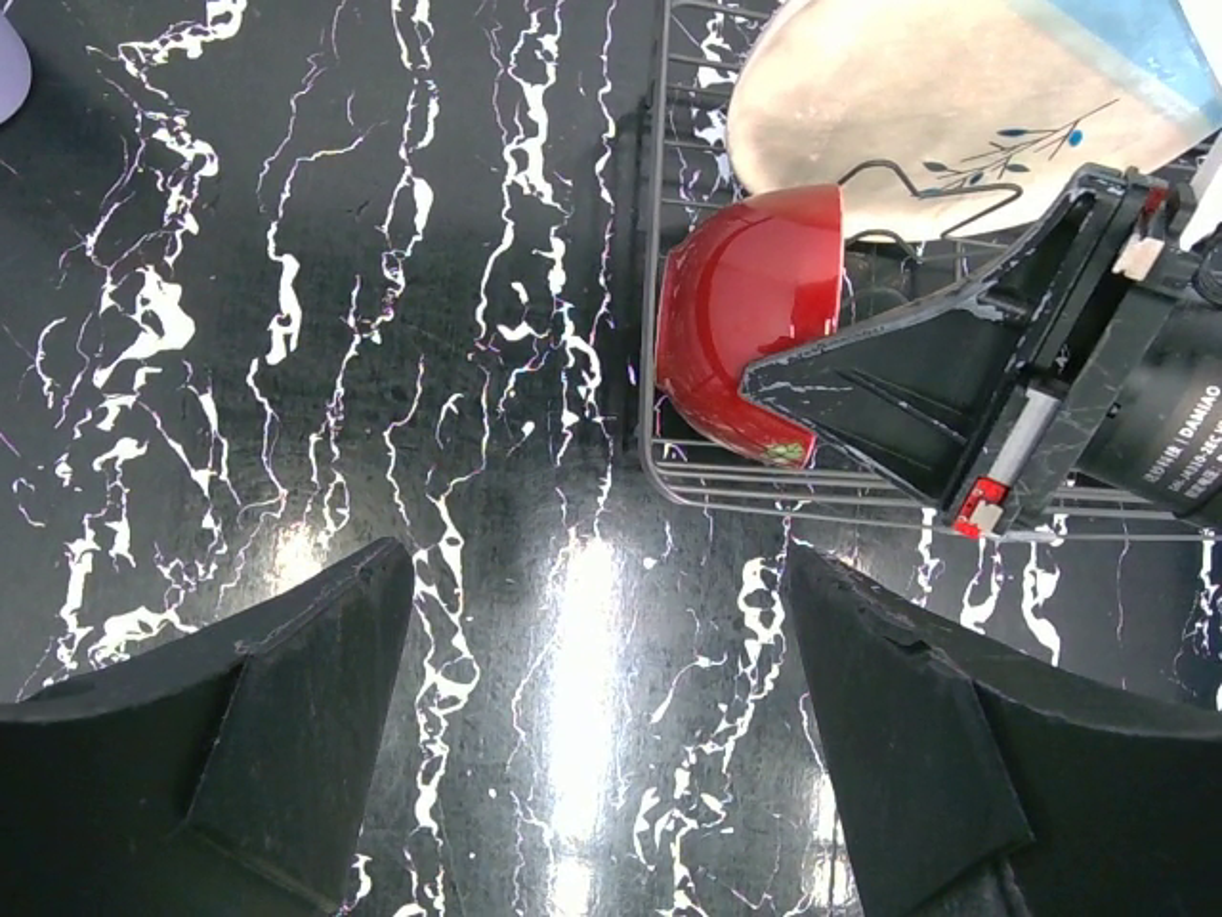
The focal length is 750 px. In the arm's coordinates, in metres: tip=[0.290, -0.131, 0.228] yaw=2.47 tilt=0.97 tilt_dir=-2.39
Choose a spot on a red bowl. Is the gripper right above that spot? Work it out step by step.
Red bowl: pixel (753, 277)
Where the gripper would land: (515, 542)
Offset right in the picture: about 0.072 m
Offset up in the picture: about 0.097 m
Picture right, in the arm's axes = (cos(yaw), sin(yaw)) = (cos(2.47), sin(2.47)) = (-0.783, 0.622)
Picture up, in the arm's axes = (-sin(yaw), cos(yaw)) = (-0.622, -0.783)
Move = offset right * picture right + offset up * picture up = 0.072 * (-0.783, 0.622) + 0.097 * (-0.622, -0.783) = (-0.117, -0.031) m
Goal = tip + move = (0.290, -0.131) + (-0.117, -0.031) = (0.173, -0.162) m
Length of the move = sqrt((-0.117)^2 + (-0.031)^2) = 0.121 m
Lined up (within 0.02 m)? 0.121 >= 0.02, so no
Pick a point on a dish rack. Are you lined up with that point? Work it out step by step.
Dish rack: pixel (707, 37)
Where the gripper would land: (515, 542)
Offset right in the picture: about 0.096 m
Offset up in the picture: about 0.272 m
Picture right, in the arm's axes = (cos(yaw), sin(yaw)) = (cos(2.47), sin(2.47)) = (-0.783, 0.622)
Picture up, in the arm's axes = (-sin(yaw), cos(yaw)) = (-0.622, -0.783)
Move = offset right * picture right + offset up * picture up = 0.096 * (-0.783, 0.622) + 0.272 * (-0.622, -0.783) = (-0.244, -0.153) m
Goal = tip + move = (0.290, -0.131) + (-0.244, -0.153) = (0.046, -0.284) m
Length of the move = sqrt((-0.244)^2 + (-0.153)^2) = 0.288 m
Lined up (within 0.02 m)? 0.288 >= 0.02, so no
